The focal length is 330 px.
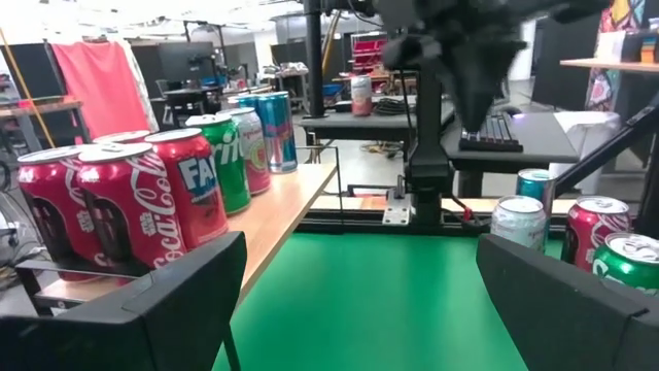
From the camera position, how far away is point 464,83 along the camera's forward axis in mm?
286

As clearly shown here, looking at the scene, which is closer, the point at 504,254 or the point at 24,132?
the point at 504,254

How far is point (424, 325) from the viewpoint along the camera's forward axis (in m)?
0.43

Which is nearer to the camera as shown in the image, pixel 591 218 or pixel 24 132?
pixel 591 218

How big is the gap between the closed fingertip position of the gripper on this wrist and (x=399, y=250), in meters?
0.50

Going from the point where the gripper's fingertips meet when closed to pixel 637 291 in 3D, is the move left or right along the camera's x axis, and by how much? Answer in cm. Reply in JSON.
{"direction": "right", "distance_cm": 5.3}

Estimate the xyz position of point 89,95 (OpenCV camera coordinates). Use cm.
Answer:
(-305.3, -116.8, 413.8)

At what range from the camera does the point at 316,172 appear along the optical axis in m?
0.57

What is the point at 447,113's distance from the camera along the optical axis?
1.03 metres

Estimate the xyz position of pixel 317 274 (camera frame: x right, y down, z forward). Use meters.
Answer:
(-0.024, 0.142, 0.550)

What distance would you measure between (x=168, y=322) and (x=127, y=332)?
11 mm

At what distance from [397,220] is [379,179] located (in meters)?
2.25

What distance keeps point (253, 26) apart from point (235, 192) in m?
4.68

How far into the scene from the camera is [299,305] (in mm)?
484

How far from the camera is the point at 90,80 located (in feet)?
13.74

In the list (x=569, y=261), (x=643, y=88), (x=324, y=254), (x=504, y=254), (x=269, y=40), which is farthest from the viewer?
(x=269, y=40)

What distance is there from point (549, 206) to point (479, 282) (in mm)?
161

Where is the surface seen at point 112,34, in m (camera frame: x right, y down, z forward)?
(-3.057, -2.141, 4.588)

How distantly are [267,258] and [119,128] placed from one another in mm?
5005

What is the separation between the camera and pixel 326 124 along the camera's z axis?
1.05 meters

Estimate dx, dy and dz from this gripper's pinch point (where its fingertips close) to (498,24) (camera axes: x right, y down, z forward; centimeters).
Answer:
(12.0, -14.7, 14.8)

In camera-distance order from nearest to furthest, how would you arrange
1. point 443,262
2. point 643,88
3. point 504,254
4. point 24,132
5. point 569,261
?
point 504,254 → point 569,261 → point 443,262 → point 643,88 → point 24,132

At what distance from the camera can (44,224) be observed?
285mm

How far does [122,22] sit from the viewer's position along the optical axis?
4510 mm

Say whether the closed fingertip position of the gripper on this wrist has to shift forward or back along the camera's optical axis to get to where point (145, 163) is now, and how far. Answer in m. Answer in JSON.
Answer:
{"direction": "forward", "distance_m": 0.160}

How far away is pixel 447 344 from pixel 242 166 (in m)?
0.33
